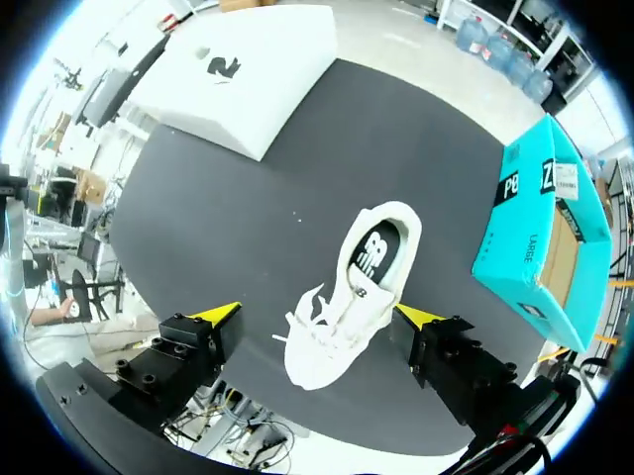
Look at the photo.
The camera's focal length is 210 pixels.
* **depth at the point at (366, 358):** 28.5cm
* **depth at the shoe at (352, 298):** 20.2cm
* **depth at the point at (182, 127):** 33.5cm
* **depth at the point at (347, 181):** 31.6cm
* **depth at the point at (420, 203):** 29.9cm
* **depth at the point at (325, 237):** 31.2cm
